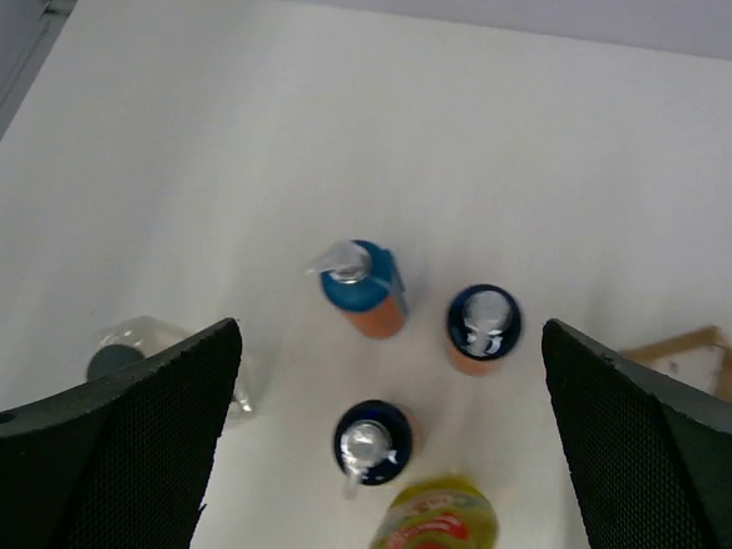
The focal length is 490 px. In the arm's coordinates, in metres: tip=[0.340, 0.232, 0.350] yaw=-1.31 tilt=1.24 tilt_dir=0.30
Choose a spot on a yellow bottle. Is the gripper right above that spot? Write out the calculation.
Yellow bottle: at (441, 518)
Spot straight below the gripper: (426, 409)
Error right in the picture ≈ 0.014 m
Error up in the picture ≈ -0.073 m
Picture right, in the arm's axes = (cos(yaw), sin(yaw)) = (cos(-1.31), sin(-1.31)) = (0.258, -0.966)
Picture up, in the arm's axes = (-sin(yaw), cos(yaw)) = (0.966, 0.258)
Move = error right × picture right + error up × picture up = 0.014 × (0.258, -0.966) + (-0.073) × (0.966, 0.258) = (-0.067, -0.032) m
New position = tip + move = (0.340, 0.232) + (-0.067, -0.032) = (0.273, 0.200) m
Length of the move = √((-0.067)² + (-0.032)²) = 0.074 m
Lined up (within 0.02 m)? 0.074 ≥ 0.02, so no
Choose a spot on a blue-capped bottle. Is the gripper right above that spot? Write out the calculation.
Blue-capped bottle: at (360, 280)
Spot straight below the gripper: (426, 409)
Error right in the picture ≈ -0.040 m
Error up in the picture ≈ 0.076 m
Picture right, in the arm's axes = (cos(yaw), sin(yaw)) = (cos(-1.31), sin(-1.31)) = (0.258, -0.966)
Picture up, in the arm's axes = (-sin(yaw), cos(yaw)) = (0.966, 0.258)
Move = error right × picture right + error up × picture up = -0.040 × (0.258, -0.966) + 0.076 × (0.966, 0.258) = (0.063, 0.058) m
New position = tip + move = (0.340, 0.232) + (0.063, 0.058) = (0.403, 0.290) m
Length of the move = √(0.063² + 0.058²) = 0.086 m
Lined up (within 0.02 m)? 0.086 ≥ 0.02, so no
